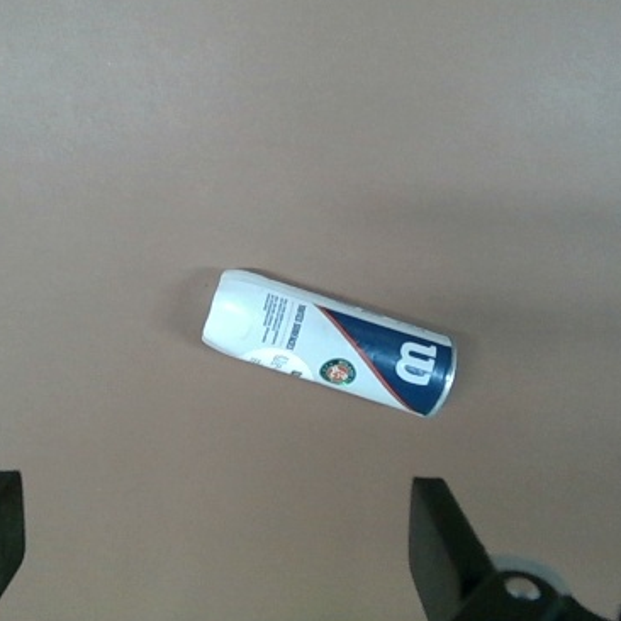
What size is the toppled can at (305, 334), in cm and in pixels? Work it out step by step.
True span ~ 21.4 cm
Opposite edges: (210, 303), (453, 383)
Apparent span = sqrt((453 - 210)**2 + (383 - 303)**2) = 256 px
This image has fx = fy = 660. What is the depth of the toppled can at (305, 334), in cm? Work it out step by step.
Depth = focal length * true span / apparent span = 660 * 21.4 / 256 = 55.2 cm
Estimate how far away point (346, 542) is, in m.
0.659
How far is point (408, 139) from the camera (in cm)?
58.1
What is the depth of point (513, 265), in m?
0.602
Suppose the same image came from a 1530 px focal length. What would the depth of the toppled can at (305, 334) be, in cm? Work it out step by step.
Depth = focal length * true span / apparent span = 1530 * 21.4 / 256 = 127.9 cm
